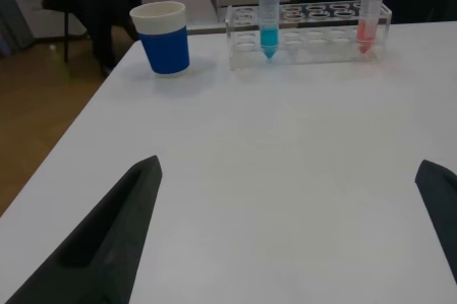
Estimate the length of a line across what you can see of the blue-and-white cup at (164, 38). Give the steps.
Physical size ≈ 6.3 cm
Opposite edges: (142, 41), (186, 36)
Apparent size = sqrt((186 - 142)^2 + (41 - 36)^2) = 44 px
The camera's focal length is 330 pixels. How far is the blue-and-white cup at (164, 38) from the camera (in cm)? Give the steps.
Depth = focal length * physical size / apparent size = 330 * 6.3 / 44 = 47.2 cm
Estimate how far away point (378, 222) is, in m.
0.280
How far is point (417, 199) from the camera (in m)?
0.295
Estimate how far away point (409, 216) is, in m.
0.283
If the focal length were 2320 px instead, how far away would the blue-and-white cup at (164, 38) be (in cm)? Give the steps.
Depth = focal length * physical size / apparent size = 2320 * 6.3 / 44 = 332.2 cm
